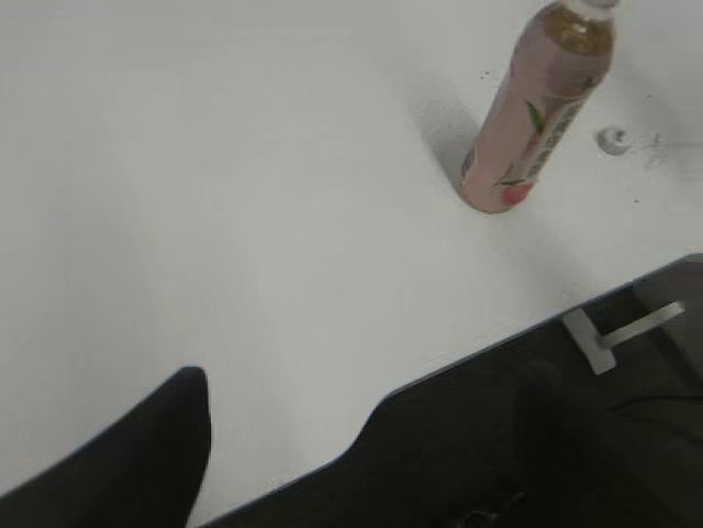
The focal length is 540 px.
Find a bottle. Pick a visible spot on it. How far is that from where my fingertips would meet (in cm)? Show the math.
Where the fingertips would meet: at (363, 405), depth ≈ 12.0 cm
Bottle: at (562, 55), depth ≈ 34.3 cm
Forward = object depth - fingertip depth = 34.3 - 12.0 = 22.3 cm
Right of the fingertips ≈ 13.0 cm
Down from the fingertips ≈ -15.5 cm
Total distance = √(forward² + right² + down²) = √(22.3² + 13.0² + (-15.5)²) = 30.1 cm
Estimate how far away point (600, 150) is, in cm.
51.9
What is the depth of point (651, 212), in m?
0.489
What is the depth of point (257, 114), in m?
0.497
